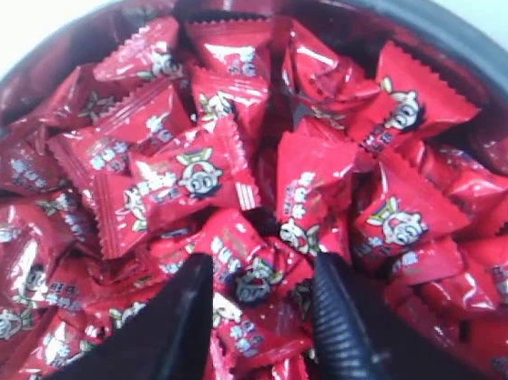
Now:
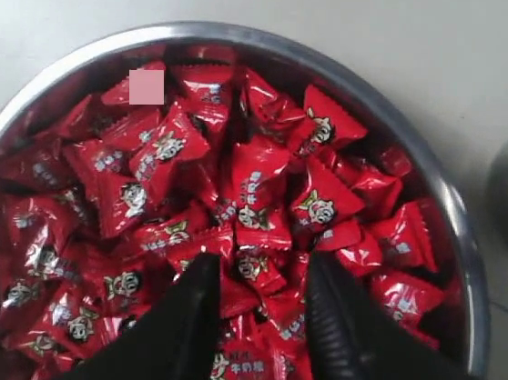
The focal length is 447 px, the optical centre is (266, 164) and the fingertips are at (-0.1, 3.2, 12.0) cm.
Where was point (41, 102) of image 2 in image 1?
[18, 78]
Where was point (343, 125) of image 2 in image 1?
[438, 102]
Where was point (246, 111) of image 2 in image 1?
[291, 85]
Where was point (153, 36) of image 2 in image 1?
out of view
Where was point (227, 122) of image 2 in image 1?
[265, 102]
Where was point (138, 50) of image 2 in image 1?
[142, 1]
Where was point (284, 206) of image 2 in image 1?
[347, 221]
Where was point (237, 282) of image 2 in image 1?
[281, 318]
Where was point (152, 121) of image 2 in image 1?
[163, 103]
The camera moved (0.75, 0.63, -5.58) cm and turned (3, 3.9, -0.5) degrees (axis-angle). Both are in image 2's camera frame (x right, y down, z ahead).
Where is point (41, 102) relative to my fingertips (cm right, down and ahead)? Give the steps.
In image 1: (18, 78)
Lens distortion: small
Corrected for the turn = (18, 78) rotated by (-3, -3.9, 0.5) degrees = (-20, 97)
Shift in x = -20 - 41 = -61 px
Pixels from centre = -20 - 266 = -286 px
Depth = (focal length * move right - pixels from centre * move ahead) / shift = (447 * 0.75 - (-286) * (-5.58)) / (-61) = (335.25 - 1595.88) / (-61) = -1260.63 / (-61) = 20.7 cm
Right of the camera = (x - centre x) * depth / focal length = (41 - 266) * 20.7 / 447 = -10.4 cm
Down from the camera = (y - centre y) * depth / focal length = (102 - 164) * 20.7 / 447 = -2.9 cm
From the fingertips = (right, down, depth) - fingertips = (-10.4, -2.9, 20.7) - (-0.1, 3.2, 12.0) = (-10.3, -6.1, 8.7) cm
Between the fingers? no
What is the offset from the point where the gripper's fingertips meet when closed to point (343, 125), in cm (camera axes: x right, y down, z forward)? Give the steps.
In image 1: (438, 102)
Lens distortion: small
Corrected for the turn = (438, 102) rotated by (-3, -3.9, 0.5) degrees = (403, 128)
Shift in x = 403 - 343 = 60 px
Pixels from centre = 403 - 266 = 137 px
Depth = (focal length * move right - pixels from centre * move ahead) / shift = (447 * 0.75 - 137 * (-5.58)) / 60 = (335.25 - (-764.46)) / 60 = 1099.71 / 60 = 18.3 cm
Right of the camera = (x - centre x) * depth / focal length = (343 - 266) * 18.3 / 447 = 3.2 cm
Down from the camera = (y - centre y) * depth / focal length = (125 - 164) * 18.3 / 447 = -1.6 cm
From the fingertips = (right, down, depth) - fingertips = (3.2, -1.6, 18.3) - (-0.1, 3.2, 12.0) = (3.3, -4.8, 6.3) cm
Between the fingers? no
